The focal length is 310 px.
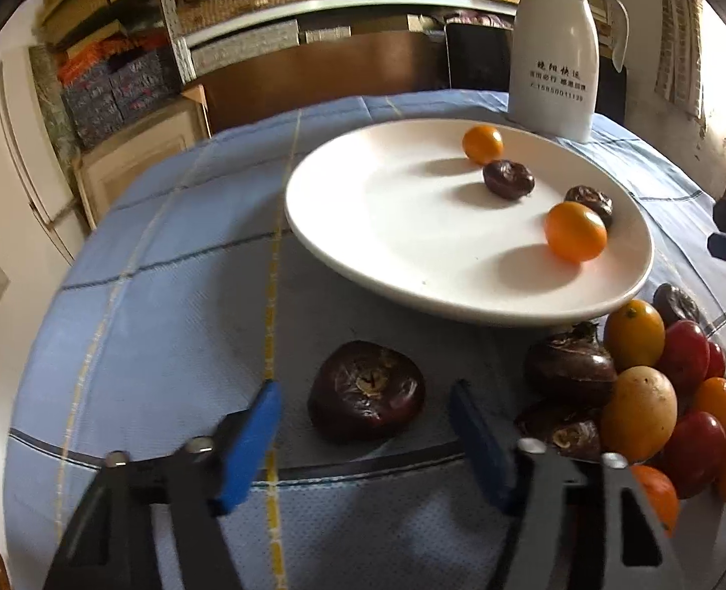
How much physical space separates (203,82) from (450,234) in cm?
111.4

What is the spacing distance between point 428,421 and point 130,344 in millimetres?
192

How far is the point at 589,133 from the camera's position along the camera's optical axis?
1.029 ft

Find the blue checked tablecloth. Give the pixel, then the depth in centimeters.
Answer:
[170, 329], 16.7 centimeters

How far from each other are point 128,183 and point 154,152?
0.548ft

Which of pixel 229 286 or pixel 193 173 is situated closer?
pixel 229 286

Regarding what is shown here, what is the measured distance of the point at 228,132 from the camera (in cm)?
46.3

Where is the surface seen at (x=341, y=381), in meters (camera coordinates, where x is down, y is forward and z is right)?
(0.032, 0.109, -0.008)

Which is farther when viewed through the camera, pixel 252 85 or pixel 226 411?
pixel 252 85

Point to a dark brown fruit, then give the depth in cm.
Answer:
(366, 397), 10.5 cm

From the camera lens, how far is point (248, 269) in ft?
0.637

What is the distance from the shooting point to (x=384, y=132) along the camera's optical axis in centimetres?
26.0

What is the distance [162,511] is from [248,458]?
0.082 meters

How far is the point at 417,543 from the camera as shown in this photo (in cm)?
8.3

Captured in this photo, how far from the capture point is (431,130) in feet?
0.879

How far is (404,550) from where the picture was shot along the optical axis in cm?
8.2

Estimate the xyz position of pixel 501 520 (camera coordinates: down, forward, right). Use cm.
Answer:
(8.4, 8.3, 5.2)

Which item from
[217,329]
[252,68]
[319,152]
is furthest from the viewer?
[252,68]

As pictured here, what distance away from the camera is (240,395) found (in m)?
0.134
